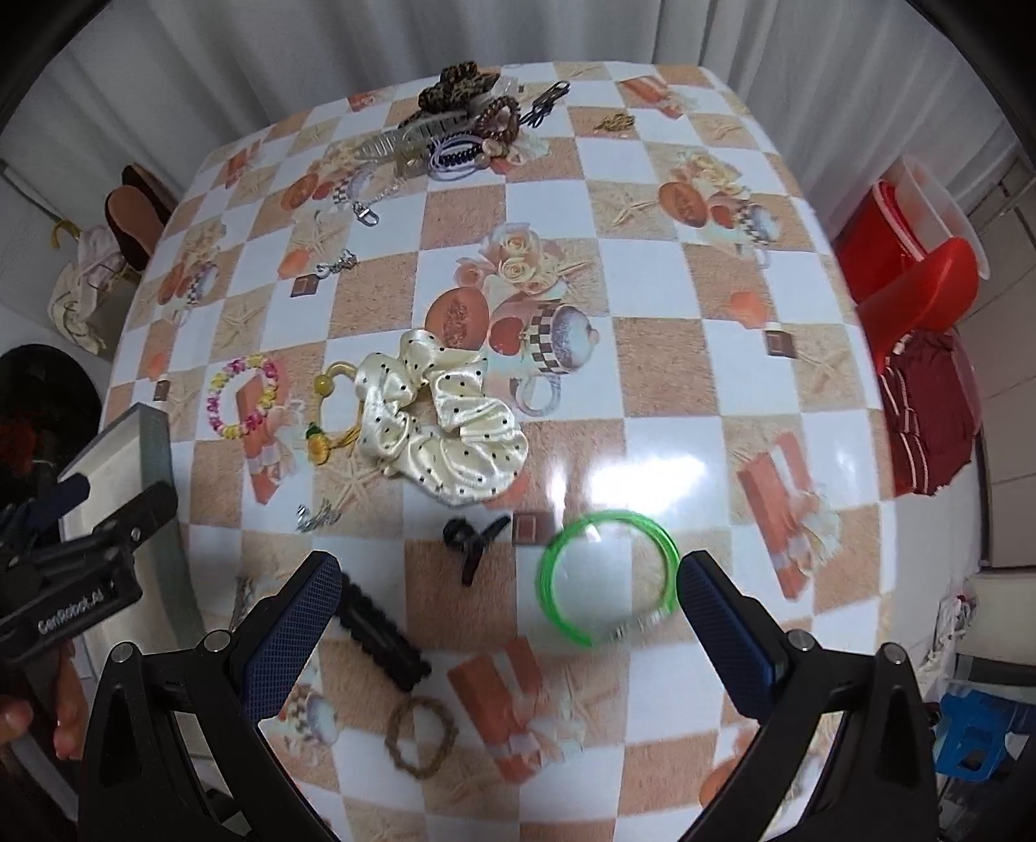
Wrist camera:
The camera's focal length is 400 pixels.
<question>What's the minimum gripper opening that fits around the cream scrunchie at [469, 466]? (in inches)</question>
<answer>Around 4.0 in.</answer>
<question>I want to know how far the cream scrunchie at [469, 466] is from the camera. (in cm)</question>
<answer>Around 20.9 cm.</answer>
